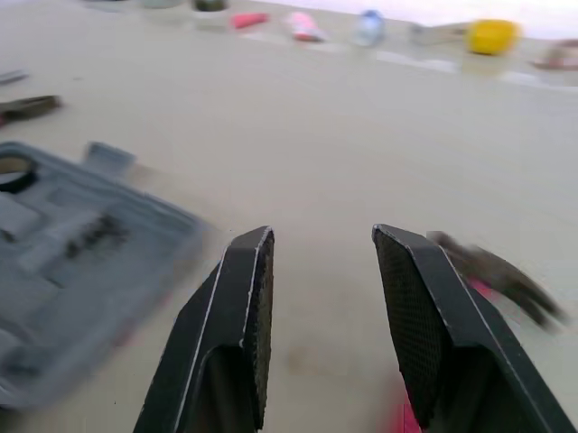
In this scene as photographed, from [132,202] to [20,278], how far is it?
72mm

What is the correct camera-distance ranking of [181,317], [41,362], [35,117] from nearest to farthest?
[181,317] < [41,362] < [35,117]

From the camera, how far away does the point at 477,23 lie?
0.468 m

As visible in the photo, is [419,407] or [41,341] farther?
[41,341]

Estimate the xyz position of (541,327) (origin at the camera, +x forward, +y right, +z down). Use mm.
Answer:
(172, 124, 55)

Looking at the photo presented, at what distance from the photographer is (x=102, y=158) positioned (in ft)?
0.832

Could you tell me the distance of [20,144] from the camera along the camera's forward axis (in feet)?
0.889

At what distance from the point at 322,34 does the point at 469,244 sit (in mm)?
454

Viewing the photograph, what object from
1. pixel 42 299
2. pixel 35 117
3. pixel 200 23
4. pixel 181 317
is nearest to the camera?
pixel 181 317

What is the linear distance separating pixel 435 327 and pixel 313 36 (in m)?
0.560

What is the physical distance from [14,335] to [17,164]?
15.7 cm

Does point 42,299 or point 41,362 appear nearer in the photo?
point 41,362

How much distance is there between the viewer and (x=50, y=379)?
0.143 metres

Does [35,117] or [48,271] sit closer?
[48,271]

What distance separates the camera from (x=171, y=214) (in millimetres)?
221

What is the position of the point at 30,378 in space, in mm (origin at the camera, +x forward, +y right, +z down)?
(142, -104, 65)

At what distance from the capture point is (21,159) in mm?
264

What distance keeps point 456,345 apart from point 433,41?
1.934ft

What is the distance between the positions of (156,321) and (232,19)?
0.563 meters

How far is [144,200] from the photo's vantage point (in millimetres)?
228

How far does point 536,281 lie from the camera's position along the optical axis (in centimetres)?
19.1

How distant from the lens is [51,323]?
0.546 ft

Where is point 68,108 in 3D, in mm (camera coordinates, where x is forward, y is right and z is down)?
(355, -221, -109)
